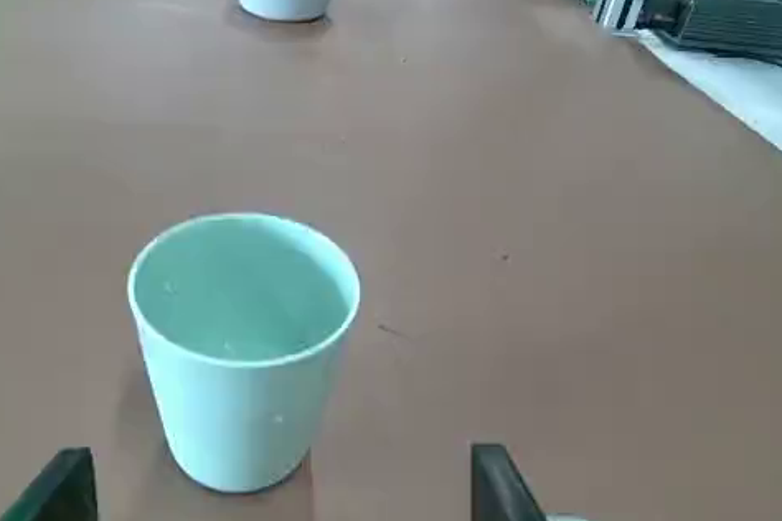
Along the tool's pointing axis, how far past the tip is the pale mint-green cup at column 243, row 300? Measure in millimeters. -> It's 106mm.
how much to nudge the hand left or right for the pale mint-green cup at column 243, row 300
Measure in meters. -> Approximately 0.025m left.
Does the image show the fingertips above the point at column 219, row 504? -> Yes.
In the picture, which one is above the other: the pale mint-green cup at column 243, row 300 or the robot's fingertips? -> The pale mint-green cup at column 243, row 300 appears above the robot's fingertips in the picture.
